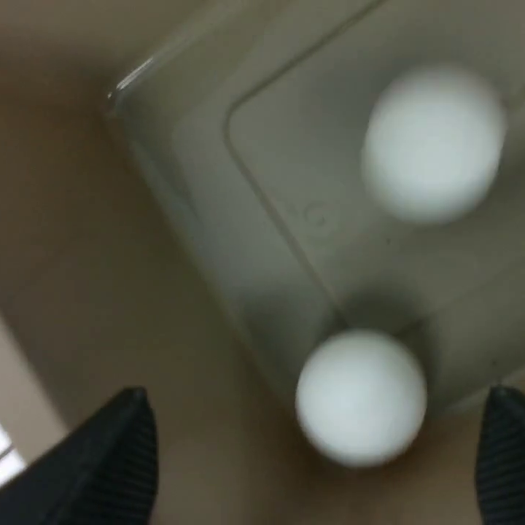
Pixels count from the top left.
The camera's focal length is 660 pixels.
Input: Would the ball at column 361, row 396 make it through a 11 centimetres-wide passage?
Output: Yep.
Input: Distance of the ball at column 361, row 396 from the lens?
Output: Around 0.231 metres.
